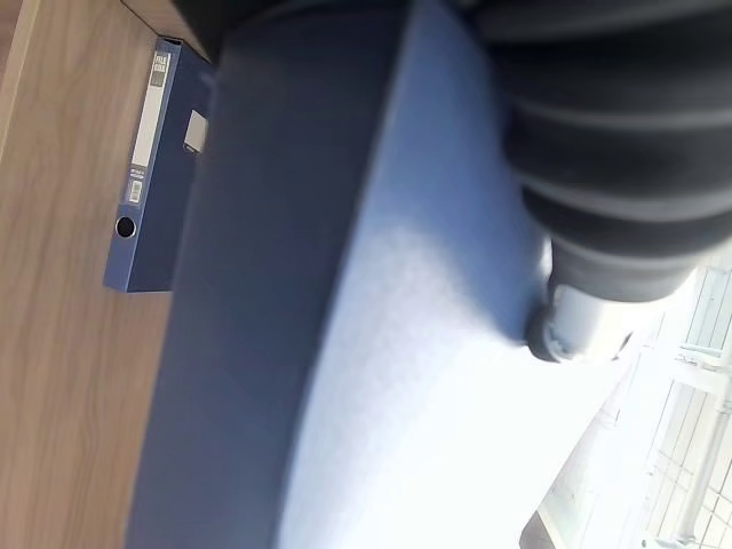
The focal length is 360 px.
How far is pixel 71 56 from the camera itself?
27.7cm

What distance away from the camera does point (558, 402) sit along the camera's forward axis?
11.8cm

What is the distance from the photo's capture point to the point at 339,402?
0.062 m

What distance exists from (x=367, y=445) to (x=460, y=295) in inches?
1.37

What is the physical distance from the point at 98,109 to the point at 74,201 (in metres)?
0.080

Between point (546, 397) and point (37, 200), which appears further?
point (37, 200)

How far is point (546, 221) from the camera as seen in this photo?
0.070 meters

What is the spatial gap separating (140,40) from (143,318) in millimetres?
268

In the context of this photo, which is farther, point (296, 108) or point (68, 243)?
point (68, 243)

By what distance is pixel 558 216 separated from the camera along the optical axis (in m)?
0.067

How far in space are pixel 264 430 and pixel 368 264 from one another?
3.4 cm

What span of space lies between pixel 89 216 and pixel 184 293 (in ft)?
1.075

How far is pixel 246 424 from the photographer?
0.210 feet

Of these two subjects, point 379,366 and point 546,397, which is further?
point 546,397

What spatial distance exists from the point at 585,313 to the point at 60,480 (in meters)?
0.483

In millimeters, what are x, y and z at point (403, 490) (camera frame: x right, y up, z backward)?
(7, -46, -85)

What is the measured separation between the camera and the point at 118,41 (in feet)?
0.999

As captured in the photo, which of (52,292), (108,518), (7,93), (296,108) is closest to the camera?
(296,108)

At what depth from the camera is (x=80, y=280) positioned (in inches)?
12.49

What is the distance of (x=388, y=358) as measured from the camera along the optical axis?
66 mm

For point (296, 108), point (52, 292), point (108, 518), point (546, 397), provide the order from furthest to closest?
1. point (108, 518)
2. point (52, 292)
3. point (546, 397)
4. point (296, 108)

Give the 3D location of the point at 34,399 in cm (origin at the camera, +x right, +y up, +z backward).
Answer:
(-29.1, -8.9, -30.7)

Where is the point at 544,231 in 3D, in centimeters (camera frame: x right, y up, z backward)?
(3.7, 1.4, -7.7)
